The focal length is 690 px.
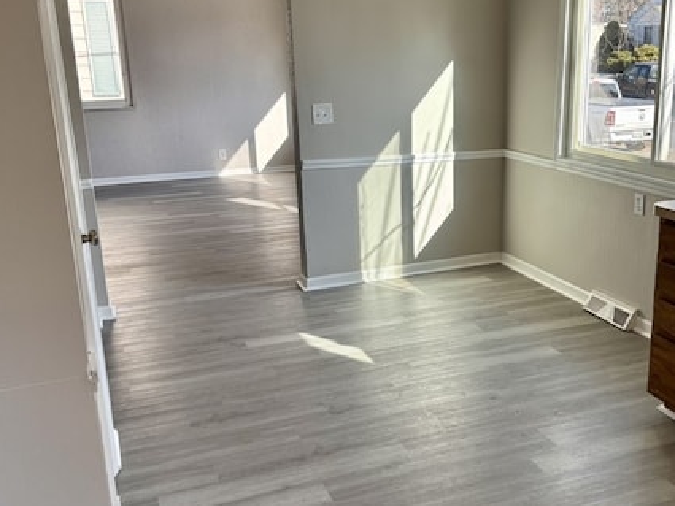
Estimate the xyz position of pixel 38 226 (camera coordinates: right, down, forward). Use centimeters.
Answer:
(-57, -5, 138)

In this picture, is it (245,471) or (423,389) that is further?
(423,389)

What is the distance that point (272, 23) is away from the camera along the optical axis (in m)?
8.71

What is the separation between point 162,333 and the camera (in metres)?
4.09

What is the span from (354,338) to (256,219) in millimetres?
3021

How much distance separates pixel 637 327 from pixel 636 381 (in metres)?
0.63

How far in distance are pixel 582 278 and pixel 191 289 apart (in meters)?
2.60

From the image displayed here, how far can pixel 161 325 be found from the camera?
4.21 meters

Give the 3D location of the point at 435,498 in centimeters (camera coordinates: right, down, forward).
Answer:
(35, 88, 245)

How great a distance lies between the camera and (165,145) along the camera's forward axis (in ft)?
28.4

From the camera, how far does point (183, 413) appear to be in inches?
125

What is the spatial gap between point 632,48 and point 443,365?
206 centimetres

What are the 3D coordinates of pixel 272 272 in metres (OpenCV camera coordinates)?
(-0.47, 0.14, 5.12)

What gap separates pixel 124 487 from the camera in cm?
263

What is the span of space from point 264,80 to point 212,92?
67cm

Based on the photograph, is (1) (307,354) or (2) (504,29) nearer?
(1) (307,354)

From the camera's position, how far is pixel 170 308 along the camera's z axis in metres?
4.49

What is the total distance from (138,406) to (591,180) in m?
2.78

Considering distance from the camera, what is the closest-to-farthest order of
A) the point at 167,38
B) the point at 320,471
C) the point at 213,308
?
the point at 320,471
the point at 213,308
the point at 167,38

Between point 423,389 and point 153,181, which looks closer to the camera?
point 423,389

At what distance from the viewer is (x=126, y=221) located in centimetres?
679

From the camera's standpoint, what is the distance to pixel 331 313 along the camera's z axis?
4.28 meters

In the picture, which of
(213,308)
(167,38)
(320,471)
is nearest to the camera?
(320,471)
